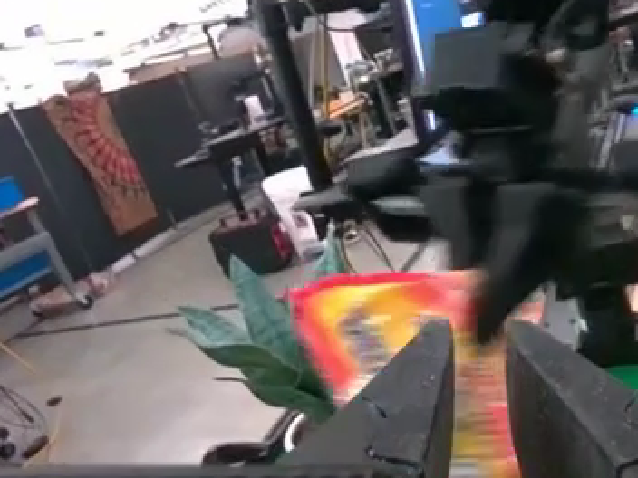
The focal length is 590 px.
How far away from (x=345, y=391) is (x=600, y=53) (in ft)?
0.76

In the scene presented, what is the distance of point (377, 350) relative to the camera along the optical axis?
230 mm

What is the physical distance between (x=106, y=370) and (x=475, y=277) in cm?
382.3

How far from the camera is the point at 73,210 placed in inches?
215.49

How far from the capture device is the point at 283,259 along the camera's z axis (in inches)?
171.02

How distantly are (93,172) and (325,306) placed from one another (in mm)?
5746

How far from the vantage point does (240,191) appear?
482.6cm

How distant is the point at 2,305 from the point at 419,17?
4871 mm

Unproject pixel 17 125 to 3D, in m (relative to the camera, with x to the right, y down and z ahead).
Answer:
(-2.390, -0.914, 5.235)

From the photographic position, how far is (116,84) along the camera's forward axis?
218.54 inches

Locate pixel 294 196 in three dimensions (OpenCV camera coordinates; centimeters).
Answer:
(-15.0, -29.6, 419.6)

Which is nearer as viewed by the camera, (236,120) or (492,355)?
(492,355)

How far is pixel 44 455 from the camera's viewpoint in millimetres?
2985

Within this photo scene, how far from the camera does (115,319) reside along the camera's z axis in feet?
15.23

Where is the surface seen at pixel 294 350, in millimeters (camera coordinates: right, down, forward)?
(-18, 90, 486)

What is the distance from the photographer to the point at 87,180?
221.33 inches

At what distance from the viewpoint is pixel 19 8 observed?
526.0cm

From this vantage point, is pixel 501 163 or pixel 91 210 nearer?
pixel 501 163

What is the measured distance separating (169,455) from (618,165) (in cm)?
261.3

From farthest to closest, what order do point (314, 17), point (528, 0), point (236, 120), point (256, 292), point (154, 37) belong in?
point (154, 37) > point (236, 120) > point (314, 17) > point (256, 292) > point (528, 0)

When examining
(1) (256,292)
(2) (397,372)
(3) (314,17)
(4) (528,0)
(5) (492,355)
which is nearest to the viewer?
(2) (397,372)

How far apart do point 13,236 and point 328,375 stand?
17.560 ft

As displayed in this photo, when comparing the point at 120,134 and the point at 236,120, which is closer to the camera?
the point at 236,120
